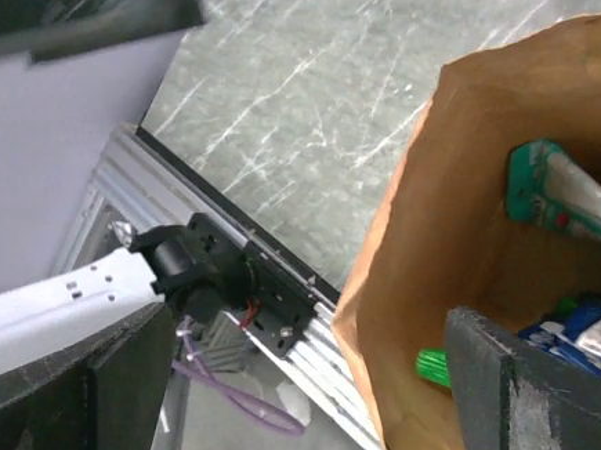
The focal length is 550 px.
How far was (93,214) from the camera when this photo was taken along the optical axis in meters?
0.770

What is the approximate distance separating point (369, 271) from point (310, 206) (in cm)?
36.7

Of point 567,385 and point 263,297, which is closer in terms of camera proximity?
point 567,385

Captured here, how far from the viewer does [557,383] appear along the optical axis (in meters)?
0.085

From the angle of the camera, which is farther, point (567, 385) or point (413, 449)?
point (413, 449)

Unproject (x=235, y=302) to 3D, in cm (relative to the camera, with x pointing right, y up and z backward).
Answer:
(-6.9, -8.4, -58.3)

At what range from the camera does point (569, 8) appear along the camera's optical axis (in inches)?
18.24

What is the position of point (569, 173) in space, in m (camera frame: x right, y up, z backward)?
(0.175, 0.034, -0.344)

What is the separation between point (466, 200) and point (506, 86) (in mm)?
95

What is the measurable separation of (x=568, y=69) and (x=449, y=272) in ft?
0.552

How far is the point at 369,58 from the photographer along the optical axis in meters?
0.564

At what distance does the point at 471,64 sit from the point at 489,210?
0.209 metres

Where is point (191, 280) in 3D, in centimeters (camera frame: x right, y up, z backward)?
(-9.8, -5.1, -49.2)

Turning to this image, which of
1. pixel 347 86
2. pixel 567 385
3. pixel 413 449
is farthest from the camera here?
pixel 347 86

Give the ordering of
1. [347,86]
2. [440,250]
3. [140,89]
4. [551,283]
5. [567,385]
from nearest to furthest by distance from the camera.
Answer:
[567,385] < [440,250] < [551,283] < [347,86] < [140,89]

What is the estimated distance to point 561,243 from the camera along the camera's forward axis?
0.447 meters

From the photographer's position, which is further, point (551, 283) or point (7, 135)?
point (7, 135)

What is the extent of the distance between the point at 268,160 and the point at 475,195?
1.074ft

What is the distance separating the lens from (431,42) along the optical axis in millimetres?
529

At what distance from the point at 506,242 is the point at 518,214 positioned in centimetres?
3.2

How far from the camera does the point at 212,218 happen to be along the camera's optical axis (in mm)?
663

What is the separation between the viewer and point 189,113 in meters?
0.693

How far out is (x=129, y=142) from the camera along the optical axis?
74.5cm
